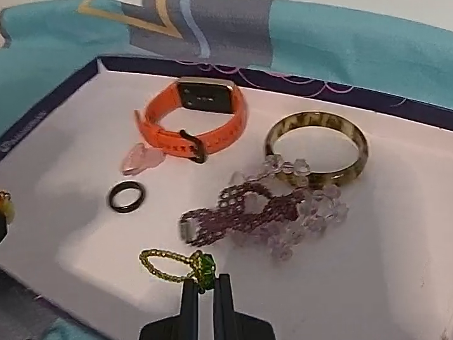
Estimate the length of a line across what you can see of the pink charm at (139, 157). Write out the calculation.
Real size: about 2.6 cm
Opposite edges: (120, 166), (158, 150)
Size in pixels = sqrt((158 - 120)^2 + (166 - 150)^2) = 41 px
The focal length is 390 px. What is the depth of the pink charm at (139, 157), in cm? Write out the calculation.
Depth = focal length * real size / size in pixels = 390 * 2.6 / 41 = 24.7 cm
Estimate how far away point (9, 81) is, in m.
0.386
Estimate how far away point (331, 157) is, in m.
0.218
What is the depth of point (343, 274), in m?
0.167
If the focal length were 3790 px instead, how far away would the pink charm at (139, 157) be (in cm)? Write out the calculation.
Depth = focal length * real size / size in pixels = 3790 * 2.6 / 41 = 240.3 cm
